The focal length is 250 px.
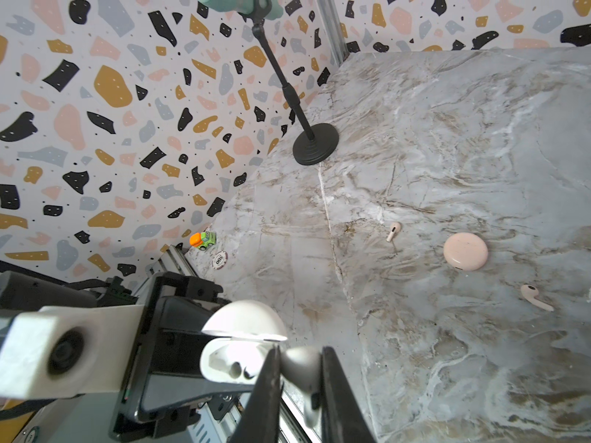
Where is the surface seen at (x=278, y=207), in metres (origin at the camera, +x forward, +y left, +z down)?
(0.550, 0.038, -0.030)

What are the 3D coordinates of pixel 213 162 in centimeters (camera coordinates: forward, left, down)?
(65.6, 21.5, -14.4)

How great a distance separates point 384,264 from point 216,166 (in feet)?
1.613

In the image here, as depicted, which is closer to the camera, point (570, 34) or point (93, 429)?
point (570, 34)

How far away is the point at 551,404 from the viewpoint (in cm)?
23.7

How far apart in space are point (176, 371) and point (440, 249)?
13.59 inches

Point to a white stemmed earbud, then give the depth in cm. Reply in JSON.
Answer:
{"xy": [303, 368], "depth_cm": 8.0}

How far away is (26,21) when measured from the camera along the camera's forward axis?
396mm

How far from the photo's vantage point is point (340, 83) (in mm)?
678

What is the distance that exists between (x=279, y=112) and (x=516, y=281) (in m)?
0.648

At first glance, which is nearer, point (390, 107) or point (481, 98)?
point (481, 98)

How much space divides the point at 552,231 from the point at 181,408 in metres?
0.437

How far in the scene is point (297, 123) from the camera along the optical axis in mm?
680

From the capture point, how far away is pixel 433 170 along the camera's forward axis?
419 mm

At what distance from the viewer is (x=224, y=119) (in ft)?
2.088

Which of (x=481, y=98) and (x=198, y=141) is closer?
(x=481, y=98)

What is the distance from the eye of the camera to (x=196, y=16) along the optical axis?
20.69 inches

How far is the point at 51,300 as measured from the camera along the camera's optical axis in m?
0.194
